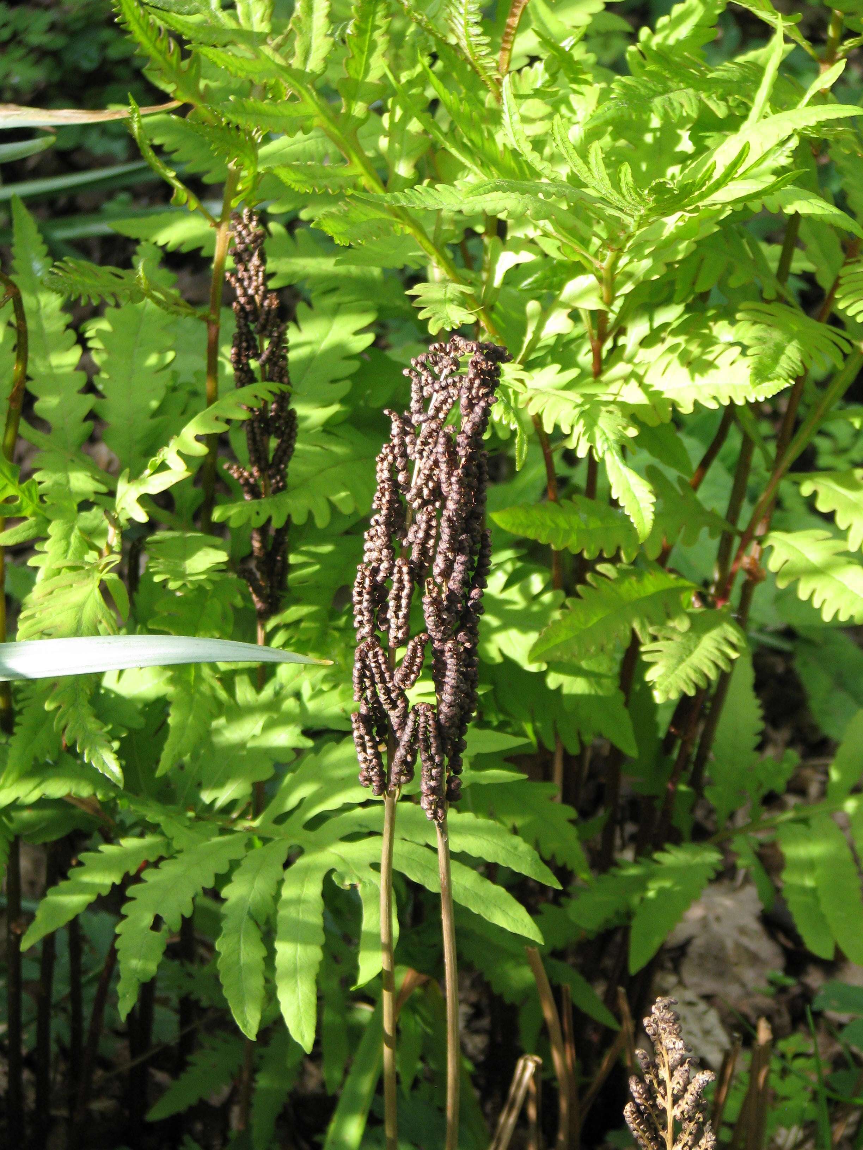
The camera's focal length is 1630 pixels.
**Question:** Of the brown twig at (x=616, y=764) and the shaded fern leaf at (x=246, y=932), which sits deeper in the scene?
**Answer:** That's the brown twig.

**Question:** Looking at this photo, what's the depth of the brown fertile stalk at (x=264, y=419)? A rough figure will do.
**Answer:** Roughly 0.46 metres from the viewpoint.

